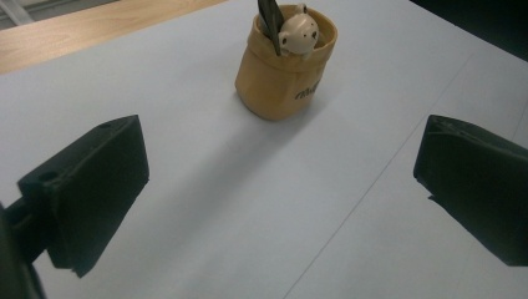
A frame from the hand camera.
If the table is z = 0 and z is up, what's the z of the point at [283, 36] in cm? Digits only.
9.5
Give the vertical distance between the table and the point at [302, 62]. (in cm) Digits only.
7.1
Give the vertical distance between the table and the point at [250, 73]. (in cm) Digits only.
4.2
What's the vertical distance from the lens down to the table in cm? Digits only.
19.8
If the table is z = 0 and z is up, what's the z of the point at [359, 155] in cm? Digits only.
0.0
